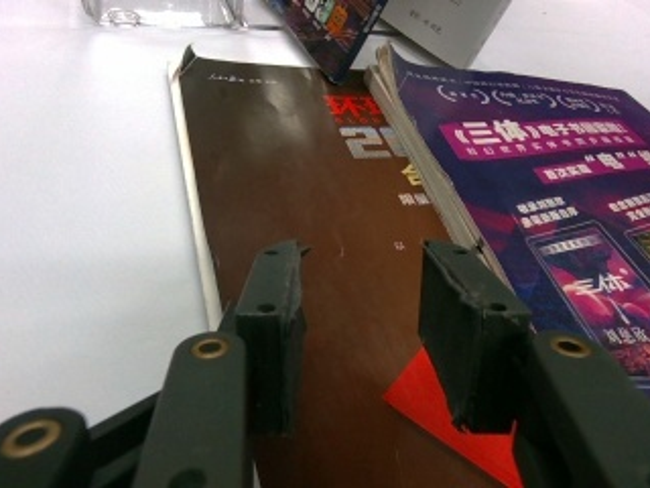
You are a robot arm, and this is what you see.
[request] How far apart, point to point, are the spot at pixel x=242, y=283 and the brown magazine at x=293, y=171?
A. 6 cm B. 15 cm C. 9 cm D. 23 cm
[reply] A
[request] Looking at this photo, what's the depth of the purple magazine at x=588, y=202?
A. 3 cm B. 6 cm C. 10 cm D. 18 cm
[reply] D
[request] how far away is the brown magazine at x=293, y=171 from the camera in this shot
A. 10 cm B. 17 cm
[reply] B
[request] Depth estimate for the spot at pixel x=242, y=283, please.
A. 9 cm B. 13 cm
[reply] B
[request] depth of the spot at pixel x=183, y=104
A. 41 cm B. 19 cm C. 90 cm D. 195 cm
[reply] B
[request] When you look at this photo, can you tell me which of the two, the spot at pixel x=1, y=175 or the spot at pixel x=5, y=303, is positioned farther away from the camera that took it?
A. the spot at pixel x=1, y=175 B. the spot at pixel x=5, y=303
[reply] A
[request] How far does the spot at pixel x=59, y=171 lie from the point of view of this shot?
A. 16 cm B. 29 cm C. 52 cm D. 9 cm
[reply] A
